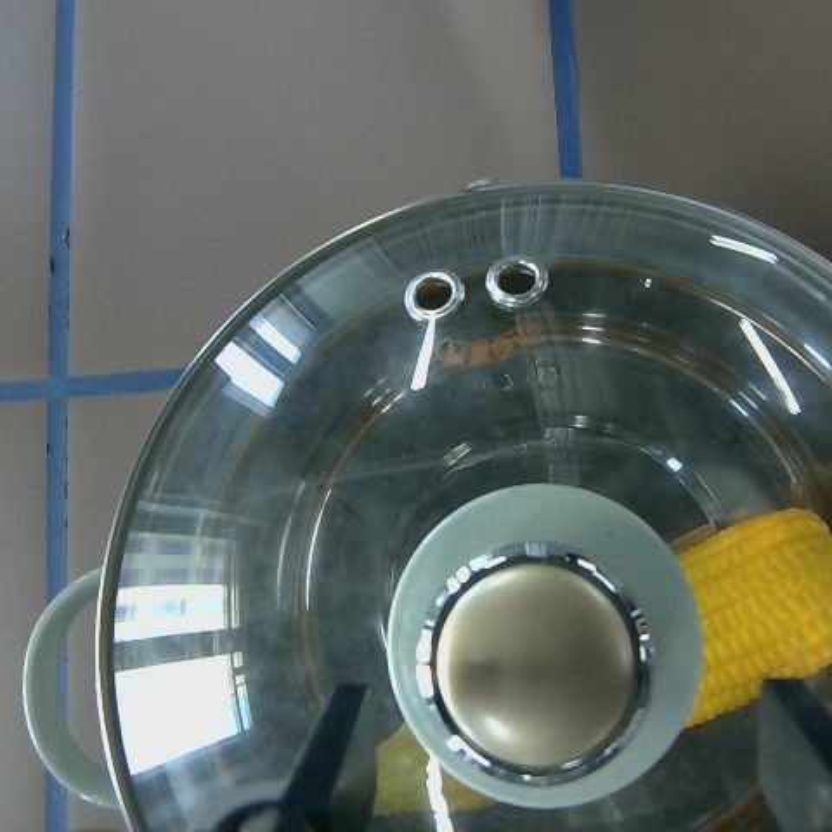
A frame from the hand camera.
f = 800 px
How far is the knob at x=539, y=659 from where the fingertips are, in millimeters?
18 millimeters
